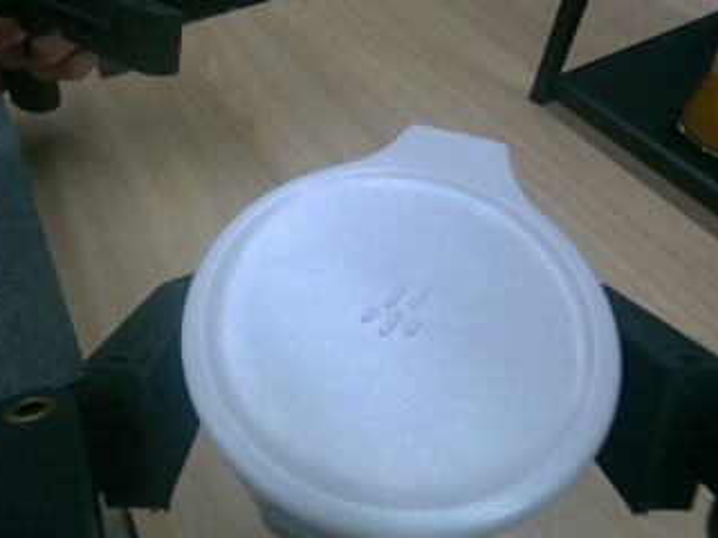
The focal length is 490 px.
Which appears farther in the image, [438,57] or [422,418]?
[438,57]

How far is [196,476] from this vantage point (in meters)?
0.191

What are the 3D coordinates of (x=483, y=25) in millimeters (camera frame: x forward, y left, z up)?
(405, -102, 200)

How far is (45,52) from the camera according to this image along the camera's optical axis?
0.209m

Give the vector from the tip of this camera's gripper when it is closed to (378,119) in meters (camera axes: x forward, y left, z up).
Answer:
(0.214, -0.010, 0.108)

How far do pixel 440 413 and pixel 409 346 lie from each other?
0.034 feet

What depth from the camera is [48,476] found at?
52 mm

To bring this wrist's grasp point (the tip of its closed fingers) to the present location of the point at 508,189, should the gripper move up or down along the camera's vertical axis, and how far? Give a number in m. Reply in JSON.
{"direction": "up", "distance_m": 0.024}

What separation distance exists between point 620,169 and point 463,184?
25.8 centimetres

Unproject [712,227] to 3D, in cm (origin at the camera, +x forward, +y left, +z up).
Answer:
(27.5, -19.2, 2.3)

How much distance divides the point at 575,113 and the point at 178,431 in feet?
1.089

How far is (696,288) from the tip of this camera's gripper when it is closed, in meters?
0.216

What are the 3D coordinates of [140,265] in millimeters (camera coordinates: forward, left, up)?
(248, 114, 2)

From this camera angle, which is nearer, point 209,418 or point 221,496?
point 209,418

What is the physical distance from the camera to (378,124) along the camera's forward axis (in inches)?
12.74

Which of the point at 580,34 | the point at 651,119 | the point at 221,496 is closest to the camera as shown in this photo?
the point at 221,496

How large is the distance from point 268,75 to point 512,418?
344 mm

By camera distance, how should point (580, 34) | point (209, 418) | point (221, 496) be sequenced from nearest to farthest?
1. point (209, 418)
2. point (221, 496)
3. point (580, 34)

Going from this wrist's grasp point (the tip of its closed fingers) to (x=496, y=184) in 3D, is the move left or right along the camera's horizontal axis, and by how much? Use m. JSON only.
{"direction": "right", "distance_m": 0.023}

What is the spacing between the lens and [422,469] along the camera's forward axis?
6.1 centimetres

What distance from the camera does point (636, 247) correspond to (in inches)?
10.49

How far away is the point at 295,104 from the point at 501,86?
14.7 centimetres

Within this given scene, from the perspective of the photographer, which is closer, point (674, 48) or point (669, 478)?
point (669, 478)

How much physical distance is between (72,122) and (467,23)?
31.4cm

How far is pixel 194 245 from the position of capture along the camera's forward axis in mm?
255

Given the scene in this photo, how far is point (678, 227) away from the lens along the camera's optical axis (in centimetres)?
27.5

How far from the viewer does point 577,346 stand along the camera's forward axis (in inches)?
2.84
